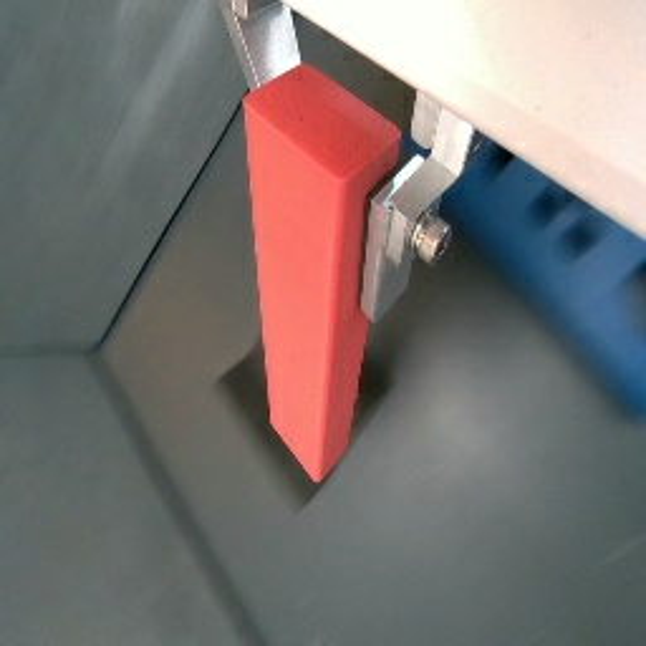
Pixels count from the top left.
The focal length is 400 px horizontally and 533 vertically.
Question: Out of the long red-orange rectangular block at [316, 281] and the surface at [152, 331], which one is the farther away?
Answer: surface at [152, 331]

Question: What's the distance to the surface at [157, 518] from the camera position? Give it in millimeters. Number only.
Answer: 407

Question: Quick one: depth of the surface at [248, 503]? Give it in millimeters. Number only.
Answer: 392

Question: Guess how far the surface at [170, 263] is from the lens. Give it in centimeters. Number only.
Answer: 44.4

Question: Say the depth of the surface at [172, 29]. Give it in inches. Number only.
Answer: 15.1

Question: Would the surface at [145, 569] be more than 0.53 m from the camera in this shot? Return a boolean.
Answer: False

